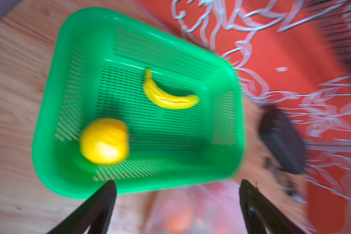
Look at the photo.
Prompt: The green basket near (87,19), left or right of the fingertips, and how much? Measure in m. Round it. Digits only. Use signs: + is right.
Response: -0.13

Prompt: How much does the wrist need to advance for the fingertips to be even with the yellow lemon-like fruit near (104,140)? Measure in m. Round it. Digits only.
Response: 0.10

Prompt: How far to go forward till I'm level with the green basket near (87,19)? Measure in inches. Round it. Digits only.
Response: 7

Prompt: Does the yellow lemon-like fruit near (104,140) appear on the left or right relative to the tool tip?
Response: left

